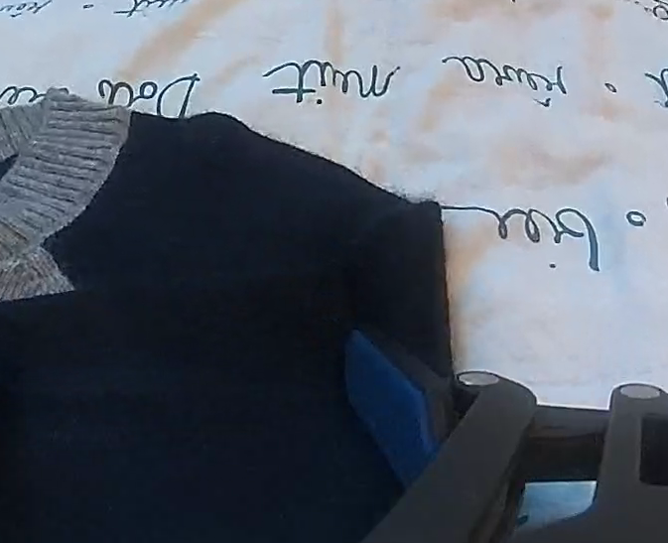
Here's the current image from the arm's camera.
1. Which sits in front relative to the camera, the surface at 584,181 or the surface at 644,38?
the surface at 584,181
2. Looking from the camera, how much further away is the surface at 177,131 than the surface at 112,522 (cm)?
about 8.8 cm
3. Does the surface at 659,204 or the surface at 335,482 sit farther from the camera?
the surface at 659,204
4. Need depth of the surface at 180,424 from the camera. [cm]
about 12.4 cm
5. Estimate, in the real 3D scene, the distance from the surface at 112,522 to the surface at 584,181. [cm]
about 14.5 cm
